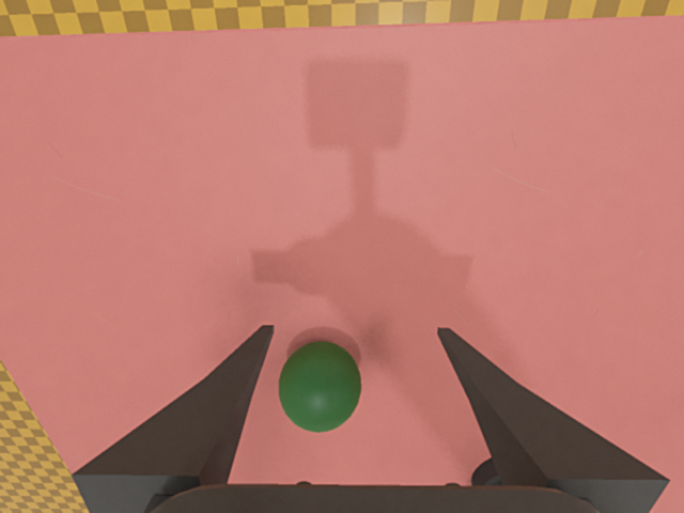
> How far into the scene is the ball @ (320, 386), counting from the camera?
A. 30 cm
B. 19 cm
C. 13 cm
B
> How far into the scene is the spot at pixel (571, 193), counting from the camera?
A. 39 cm
B. 20 cm
B
> How far into the scene is the spot at pixel (239, 342), counting from the camera?
A. 25 cm
B. 10 cm
C. 16 cm
A
> How far into the scene is the spot at pixel (21, 367), counting from the camera?
A. 27 cm
B. 7 cm
C. 14 cm
A
> How far into the scene is the spot at pixel (261, 164), counting from the camera?
A. 9 cm
B. 19 cm
B
> How far into the scene is the spot at pixel (610, 390), counting from the camera?
A. 27 cm
B. 13 cm
A
> What is the distance between the camera and the spot at pixel (470, 86)?
A. 17 cm
B. 26 cm
A
